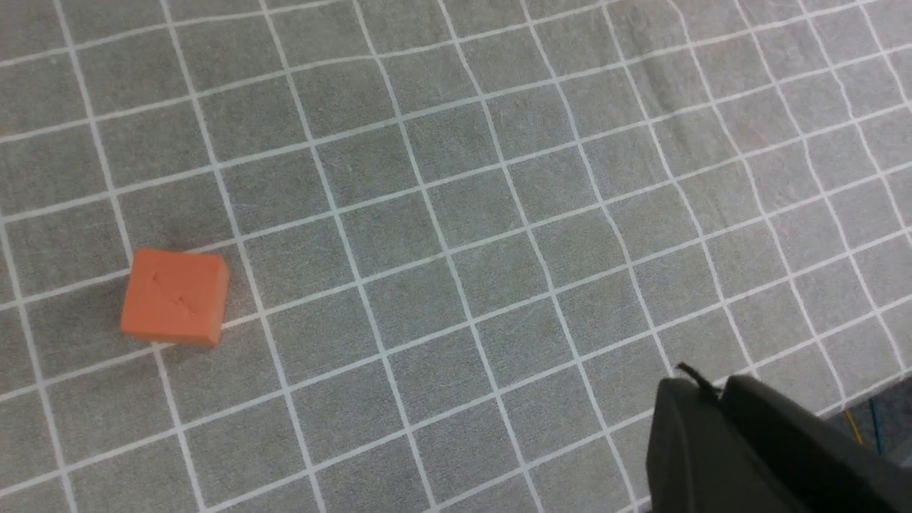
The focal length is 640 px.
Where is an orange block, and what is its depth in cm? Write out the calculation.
Pixel: (179, 280)
Edge pixels: (170, 341), (179, 253)
Span in pixels = √((179 - 170)² + (341 - 253)²) = 88 px
Actual span ≈ 3.7 cm
Depth = focal length × actual span / span in pixels = 640 × 3.7 / 88 = 26.9 cm
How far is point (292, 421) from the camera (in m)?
0.30
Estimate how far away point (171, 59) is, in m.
0.33
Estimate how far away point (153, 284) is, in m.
0.27
